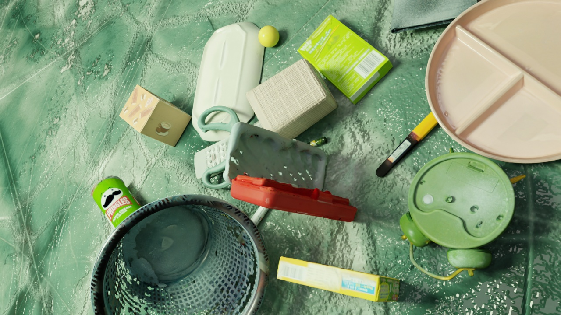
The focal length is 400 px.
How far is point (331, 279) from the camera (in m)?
0.52
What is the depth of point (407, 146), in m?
0.57
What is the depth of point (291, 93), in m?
0.60
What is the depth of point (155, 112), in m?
0.80
